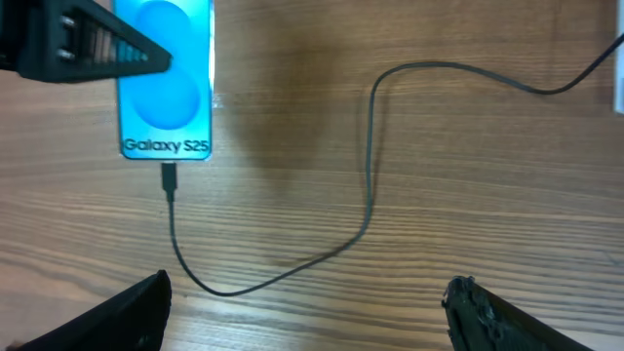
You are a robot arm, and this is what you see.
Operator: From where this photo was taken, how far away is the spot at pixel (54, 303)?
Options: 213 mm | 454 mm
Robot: 454 mm
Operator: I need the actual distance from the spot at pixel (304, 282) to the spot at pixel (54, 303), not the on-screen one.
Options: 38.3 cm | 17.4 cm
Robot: 38.3 cm
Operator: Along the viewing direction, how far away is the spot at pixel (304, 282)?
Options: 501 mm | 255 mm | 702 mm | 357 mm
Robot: 357 mm
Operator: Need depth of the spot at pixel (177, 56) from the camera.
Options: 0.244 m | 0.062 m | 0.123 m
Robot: 0.244 m
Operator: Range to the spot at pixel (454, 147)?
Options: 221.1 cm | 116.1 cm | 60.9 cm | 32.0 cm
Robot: 32.0 cm
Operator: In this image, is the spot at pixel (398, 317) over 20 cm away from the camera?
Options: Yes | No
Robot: Yes
